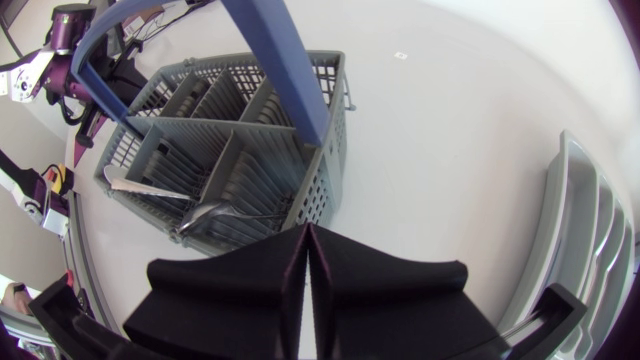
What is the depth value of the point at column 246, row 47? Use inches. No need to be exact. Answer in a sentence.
The distance from the camera to the point at column 246, row 47 is 16 in.
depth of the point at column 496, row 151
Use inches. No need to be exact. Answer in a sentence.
The point at column 496, row 151 sits 8 in from the camera.
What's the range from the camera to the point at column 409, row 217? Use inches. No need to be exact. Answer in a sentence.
The point at column 409, row 217 lies at roughly 8 in from the camera.
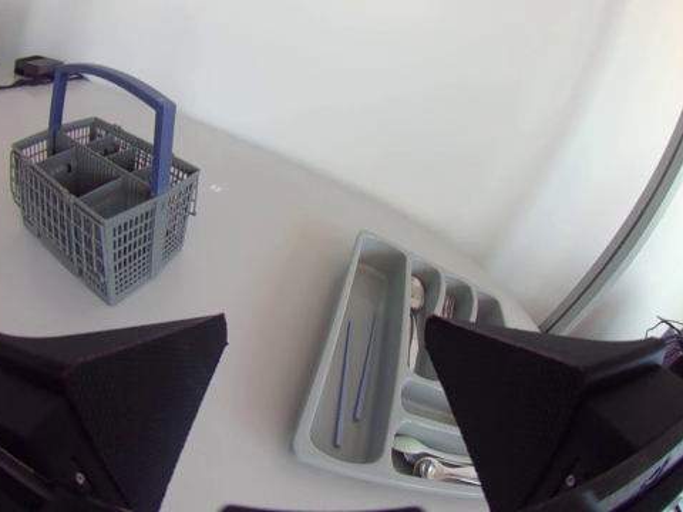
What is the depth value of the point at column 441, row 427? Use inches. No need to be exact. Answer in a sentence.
The distance from the camera to the point at column 441, row 427 is 11 in.
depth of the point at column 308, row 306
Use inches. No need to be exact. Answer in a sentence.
The point at column 308, row 306 sits 16 in from the camera.
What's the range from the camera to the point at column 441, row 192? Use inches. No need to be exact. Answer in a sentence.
The point at column 441, row 192 lies at roughly 30 in from the camera.
